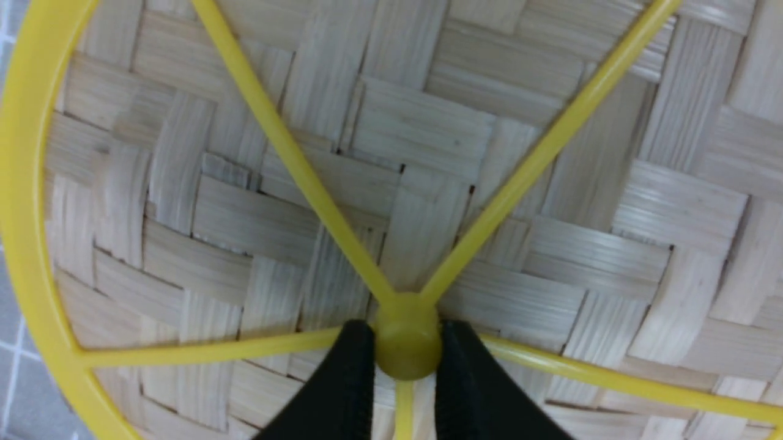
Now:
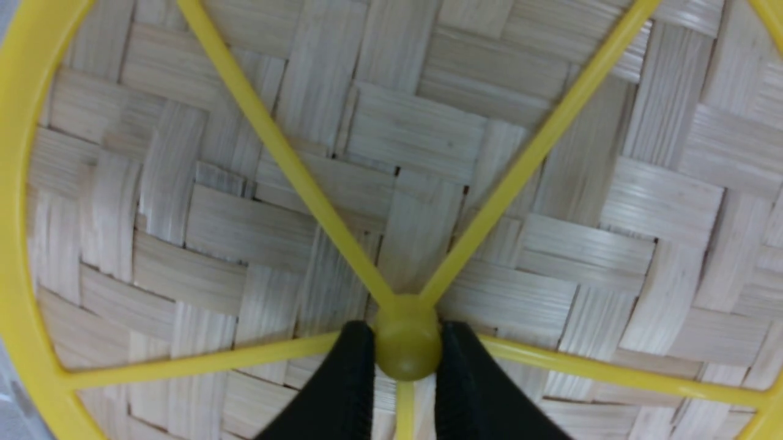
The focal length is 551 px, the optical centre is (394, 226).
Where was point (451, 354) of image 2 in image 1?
on the gripper
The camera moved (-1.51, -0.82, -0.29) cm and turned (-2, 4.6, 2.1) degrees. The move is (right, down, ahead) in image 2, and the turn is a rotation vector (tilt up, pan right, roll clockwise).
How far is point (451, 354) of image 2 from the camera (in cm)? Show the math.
Match in image 1: it moves with the camera, so can't triangulate
Estimated depth ≈ 10.1 cm
